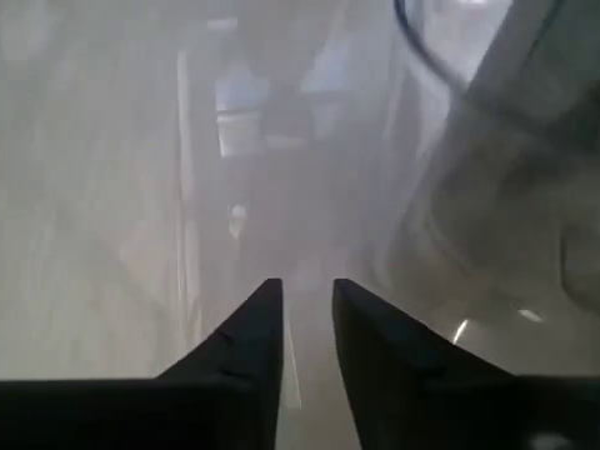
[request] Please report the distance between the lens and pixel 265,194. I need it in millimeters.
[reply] ~175 mm
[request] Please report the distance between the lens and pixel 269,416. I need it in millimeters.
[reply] ~72 mm
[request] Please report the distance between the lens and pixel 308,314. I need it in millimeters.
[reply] ~151 mm
